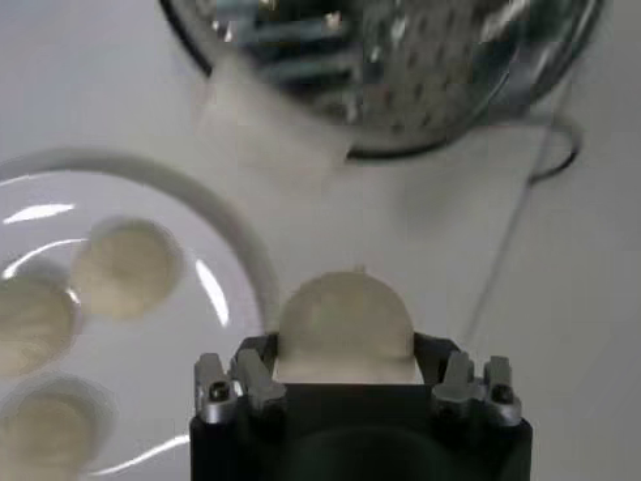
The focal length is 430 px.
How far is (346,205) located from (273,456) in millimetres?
345

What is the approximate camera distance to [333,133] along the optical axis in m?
0.24

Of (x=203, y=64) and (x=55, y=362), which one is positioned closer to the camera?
(x=203, y=64)

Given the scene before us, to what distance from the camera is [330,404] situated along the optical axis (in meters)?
0.15

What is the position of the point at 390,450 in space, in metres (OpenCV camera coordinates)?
(0.021, 0.062, 0.126)

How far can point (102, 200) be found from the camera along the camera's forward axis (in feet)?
1.23

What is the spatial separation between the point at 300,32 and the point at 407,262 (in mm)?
270

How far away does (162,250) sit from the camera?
0.39m

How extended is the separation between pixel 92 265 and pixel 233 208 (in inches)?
5.29

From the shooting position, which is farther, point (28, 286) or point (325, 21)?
point (28, 286)

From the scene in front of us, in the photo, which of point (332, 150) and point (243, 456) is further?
point (332, 150)

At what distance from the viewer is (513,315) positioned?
0.50m

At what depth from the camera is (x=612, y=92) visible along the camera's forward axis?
0.52 metres

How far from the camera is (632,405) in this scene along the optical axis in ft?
1.84

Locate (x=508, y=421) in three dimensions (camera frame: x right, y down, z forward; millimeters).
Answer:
(63, 60, 141)

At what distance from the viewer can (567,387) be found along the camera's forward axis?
0.53 metres

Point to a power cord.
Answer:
[576, 144]

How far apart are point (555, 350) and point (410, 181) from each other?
0.28 meters
